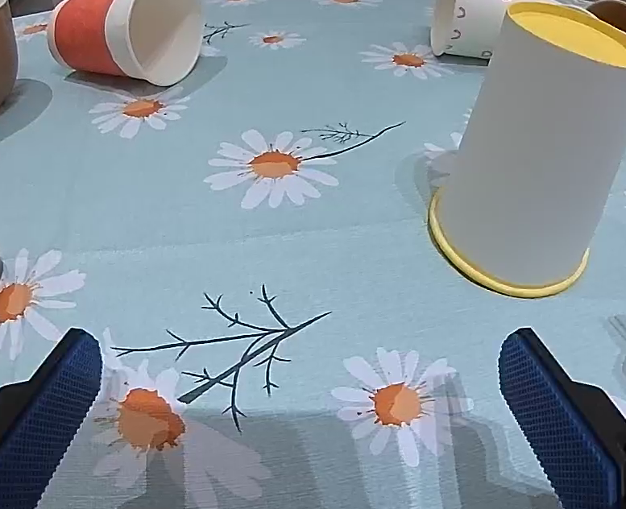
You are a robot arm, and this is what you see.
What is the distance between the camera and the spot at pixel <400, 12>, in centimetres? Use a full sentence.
The camera depth at the spot at pixel <400, 12> is 40.4 centimeters.
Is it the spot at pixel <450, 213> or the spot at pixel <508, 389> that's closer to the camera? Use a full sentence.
Between the spot at pixel <450, 213> and the spot at pixel <508, 389>, the lens is nearest to the spot at pixel <508, 389>.
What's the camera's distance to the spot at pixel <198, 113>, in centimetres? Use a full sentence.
The camera depth at the spot at pixel <198, 113> is 26.4 centimeters.
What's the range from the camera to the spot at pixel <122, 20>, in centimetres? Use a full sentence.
Looking through the camera, the spot at pixel <122, 20> is about 23.8 centimeters away.
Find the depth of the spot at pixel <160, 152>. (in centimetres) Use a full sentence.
The estimated depth of the spot at pixel <160, 152> from the camera is 23.6 centimeters.
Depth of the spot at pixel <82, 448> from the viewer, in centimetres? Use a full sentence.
The spot at pixel <82, 448> lies at roughly 12.8 centimeters from the camera.
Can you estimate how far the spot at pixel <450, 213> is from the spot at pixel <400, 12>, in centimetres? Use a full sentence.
In the real scene, the spot at pixel <400, 12> and the spot at pixel <450, 213> are separated by 29.8 centimeters, point to point.
